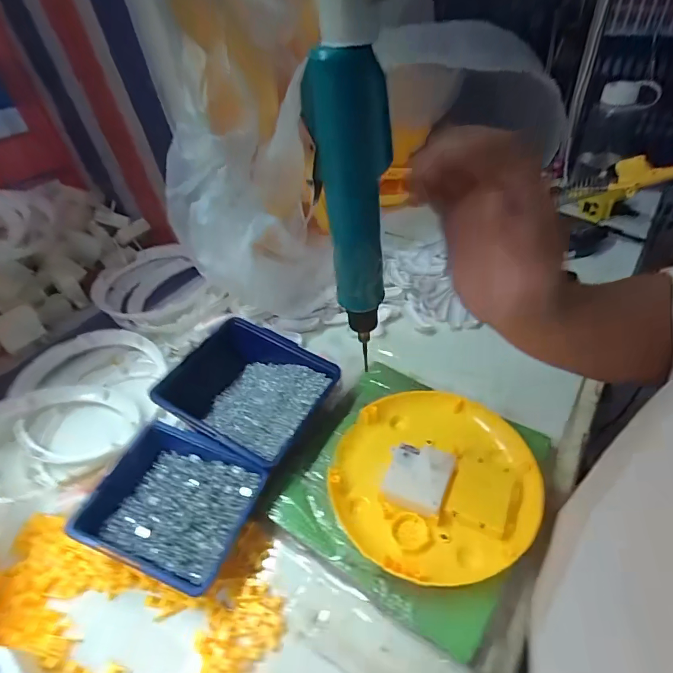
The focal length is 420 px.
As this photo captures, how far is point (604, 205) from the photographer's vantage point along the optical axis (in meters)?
0.732

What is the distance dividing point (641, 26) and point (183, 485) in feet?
5.324

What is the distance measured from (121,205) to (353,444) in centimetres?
66.6

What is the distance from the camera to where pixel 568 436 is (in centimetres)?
44.2

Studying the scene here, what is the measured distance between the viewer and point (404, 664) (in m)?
0.318

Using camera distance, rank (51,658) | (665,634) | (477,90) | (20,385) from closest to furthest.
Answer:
(665,634) → (51,658) → (20,385) → (477,90)

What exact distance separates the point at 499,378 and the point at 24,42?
85.1 cm

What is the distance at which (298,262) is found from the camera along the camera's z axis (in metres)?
0.601

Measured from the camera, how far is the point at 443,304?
1.983ft

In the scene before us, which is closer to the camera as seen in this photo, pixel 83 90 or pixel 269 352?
pixel 269 352

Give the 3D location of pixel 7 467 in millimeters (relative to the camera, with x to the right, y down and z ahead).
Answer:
(-364, 144, 463)

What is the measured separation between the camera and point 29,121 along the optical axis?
73.8cm

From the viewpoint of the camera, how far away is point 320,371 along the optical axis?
1.598ft

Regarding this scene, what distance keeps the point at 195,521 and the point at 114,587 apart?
89 millimetres

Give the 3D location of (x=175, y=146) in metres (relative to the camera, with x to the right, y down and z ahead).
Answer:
(-0.192, -0.227, 0.501)

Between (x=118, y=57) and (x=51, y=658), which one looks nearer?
(x=51, y=658)

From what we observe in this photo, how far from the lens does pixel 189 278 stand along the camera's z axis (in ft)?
2.165

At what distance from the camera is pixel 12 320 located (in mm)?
599

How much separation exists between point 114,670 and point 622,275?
2.721ft

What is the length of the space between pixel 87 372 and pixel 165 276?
7.32 inches

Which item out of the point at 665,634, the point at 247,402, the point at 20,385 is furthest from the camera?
the point at 20,385

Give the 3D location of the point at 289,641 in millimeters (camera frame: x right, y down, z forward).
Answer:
(-38, 244, 335)

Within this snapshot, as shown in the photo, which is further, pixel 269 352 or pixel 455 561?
pixel 269 352
